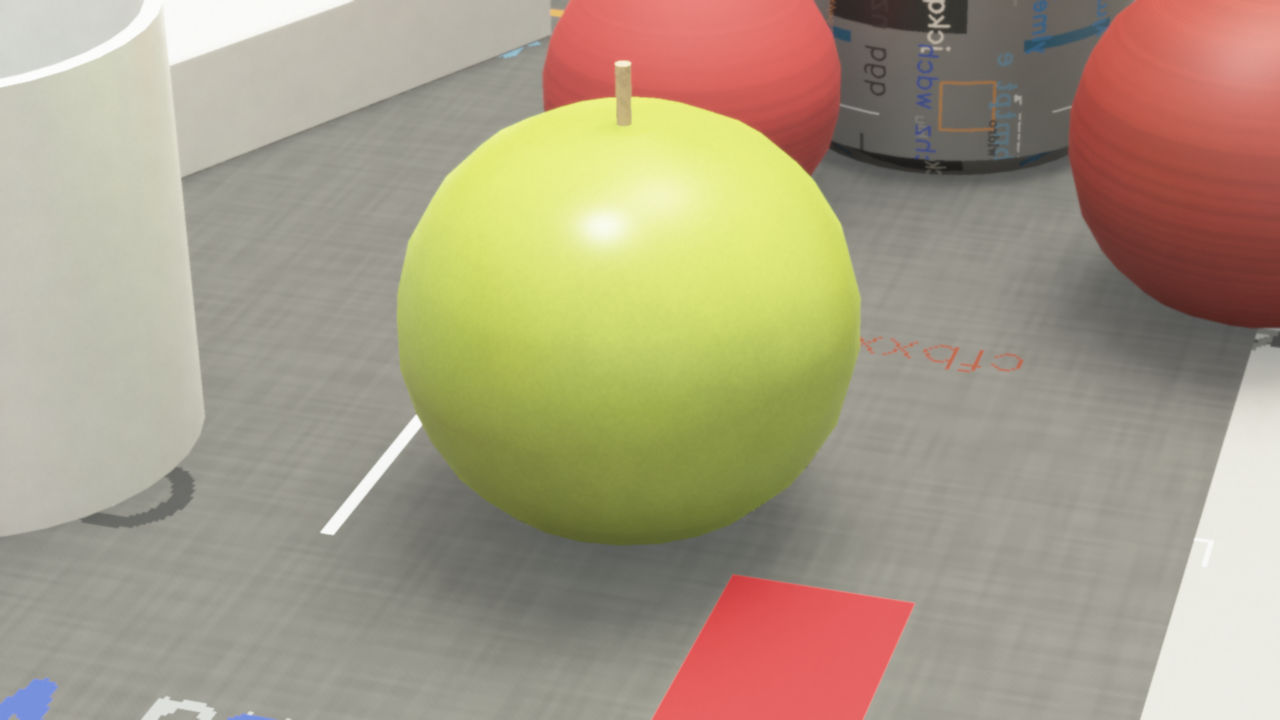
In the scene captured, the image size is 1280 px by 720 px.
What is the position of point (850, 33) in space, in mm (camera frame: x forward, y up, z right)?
(596, 68, 44)

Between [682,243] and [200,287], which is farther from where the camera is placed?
[200,287]

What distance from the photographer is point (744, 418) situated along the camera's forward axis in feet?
1.456

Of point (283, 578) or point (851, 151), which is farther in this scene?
point (851, 151)

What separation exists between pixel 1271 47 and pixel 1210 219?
0.032 metres

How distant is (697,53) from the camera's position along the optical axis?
55.1 cm

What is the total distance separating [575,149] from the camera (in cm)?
45.1

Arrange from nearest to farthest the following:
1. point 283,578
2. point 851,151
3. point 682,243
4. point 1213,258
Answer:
point 682,243, point 283,578, point 1213,258, point 851,151

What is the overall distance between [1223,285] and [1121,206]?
0.076ft

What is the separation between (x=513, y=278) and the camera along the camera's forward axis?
1.443 ft

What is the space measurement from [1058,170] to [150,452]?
21.5cm

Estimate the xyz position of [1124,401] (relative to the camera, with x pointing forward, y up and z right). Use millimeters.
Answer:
(519, -7, 87)

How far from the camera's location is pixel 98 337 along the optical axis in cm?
47.8

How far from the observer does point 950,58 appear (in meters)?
0.590

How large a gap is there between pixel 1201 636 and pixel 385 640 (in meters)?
0.128

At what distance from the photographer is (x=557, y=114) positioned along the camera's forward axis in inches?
18.30

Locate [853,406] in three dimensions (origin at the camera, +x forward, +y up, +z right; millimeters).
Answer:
(519, -8, 39)

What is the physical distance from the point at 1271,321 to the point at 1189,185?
35 mm

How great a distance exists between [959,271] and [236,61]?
16.3 cm

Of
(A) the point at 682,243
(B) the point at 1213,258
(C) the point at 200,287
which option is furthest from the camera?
(C) the point at 200,287

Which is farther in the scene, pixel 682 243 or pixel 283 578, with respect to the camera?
pixel 283 578

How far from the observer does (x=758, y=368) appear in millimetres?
442

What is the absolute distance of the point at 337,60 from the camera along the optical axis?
2.082ft
